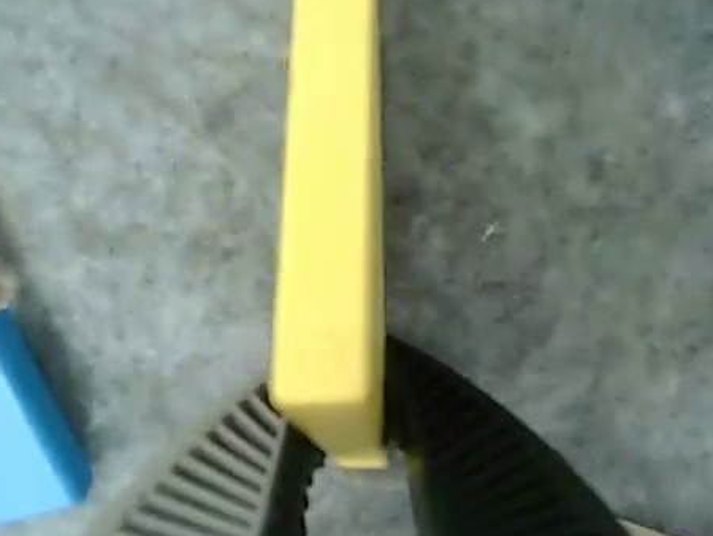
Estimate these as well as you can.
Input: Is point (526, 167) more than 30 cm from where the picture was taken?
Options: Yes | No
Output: No
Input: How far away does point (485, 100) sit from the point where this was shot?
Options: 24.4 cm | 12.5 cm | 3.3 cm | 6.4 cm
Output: 12.5 cm
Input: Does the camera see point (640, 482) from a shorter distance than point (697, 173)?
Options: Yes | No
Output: No
